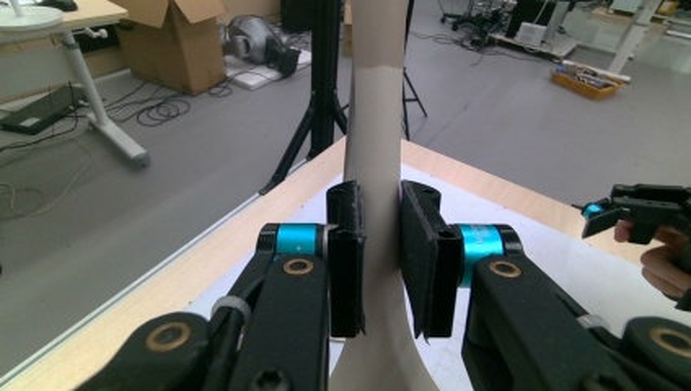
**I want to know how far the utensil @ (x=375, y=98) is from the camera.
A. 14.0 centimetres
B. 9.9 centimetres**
B

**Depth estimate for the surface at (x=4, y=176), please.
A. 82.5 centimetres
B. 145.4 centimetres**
B

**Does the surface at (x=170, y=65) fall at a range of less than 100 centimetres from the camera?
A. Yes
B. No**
B

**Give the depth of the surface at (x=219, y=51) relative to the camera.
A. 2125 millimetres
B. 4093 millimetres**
A

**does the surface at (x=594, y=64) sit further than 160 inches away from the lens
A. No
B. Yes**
A

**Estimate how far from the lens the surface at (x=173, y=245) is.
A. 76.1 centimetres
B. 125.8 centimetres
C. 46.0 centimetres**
B

